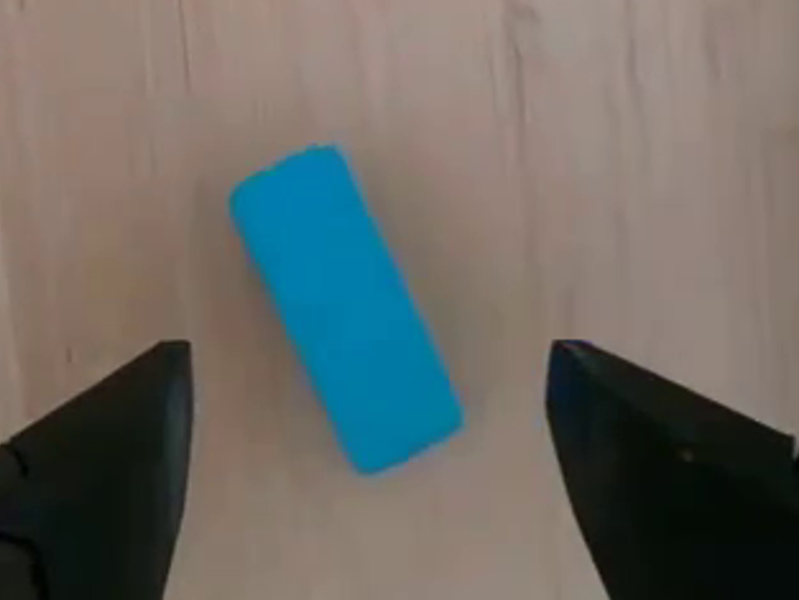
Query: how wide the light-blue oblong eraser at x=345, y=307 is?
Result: 2.2 centimetres
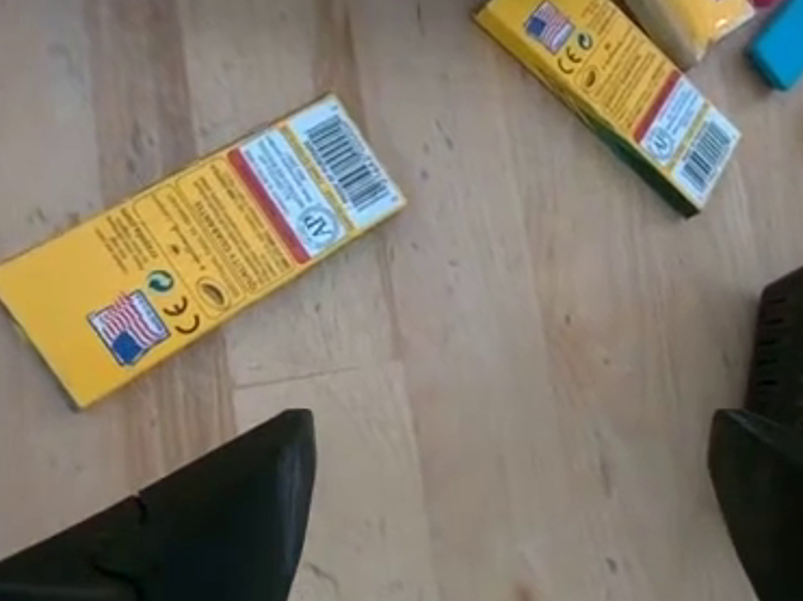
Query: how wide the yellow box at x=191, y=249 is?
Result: 3.6 centimetres
